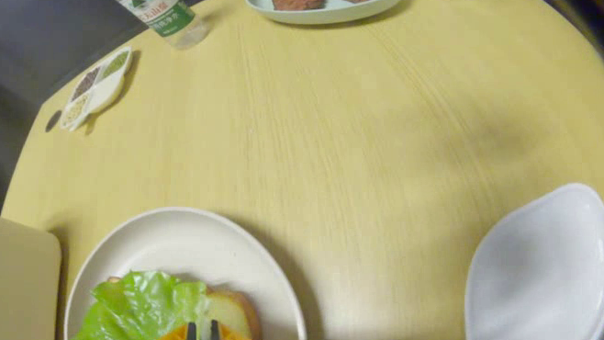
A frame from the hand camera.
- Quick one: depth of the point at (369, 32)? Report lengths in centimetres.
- 28.2 cm
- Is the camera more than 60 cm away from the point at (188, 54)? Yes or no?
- no
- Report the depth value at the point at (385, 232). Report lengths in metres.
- 0.178 m
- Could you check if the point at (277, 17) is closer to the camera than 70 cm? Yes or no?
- yes
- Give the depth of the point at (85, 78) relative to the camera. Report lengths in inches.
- 17.4 in
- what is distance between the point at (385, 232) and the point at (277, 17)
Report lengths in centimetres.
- 28.2 cm
